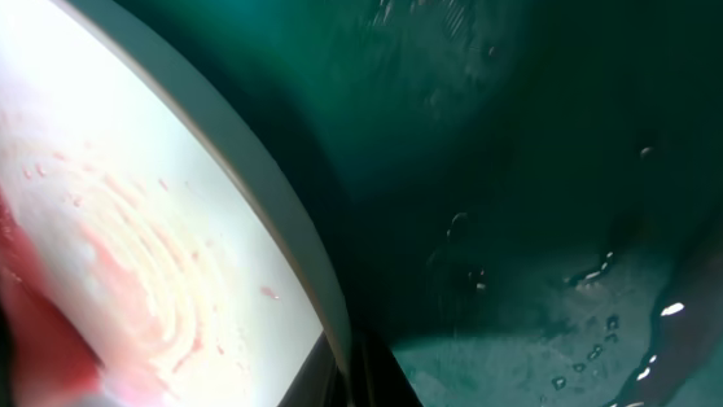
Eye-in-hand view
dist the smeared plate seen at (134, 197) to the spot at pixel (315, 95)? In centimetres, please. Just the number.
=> 5.5
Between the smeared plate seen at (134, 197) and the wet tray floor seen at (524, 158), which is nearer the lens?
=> wet tray floor
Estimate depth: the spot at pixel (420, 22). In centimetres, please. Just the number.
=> 6.4
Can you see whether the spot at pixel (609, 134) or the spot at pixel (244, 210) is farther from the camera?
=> spot at pixel (244, 210)
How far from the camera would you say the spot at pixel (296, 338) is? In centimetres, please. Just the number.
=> 10.2
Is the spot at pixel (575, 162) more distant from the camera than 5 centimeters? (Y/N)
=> Y
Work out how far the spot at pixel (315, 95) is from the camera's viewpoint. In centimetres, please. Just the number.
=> 7.6
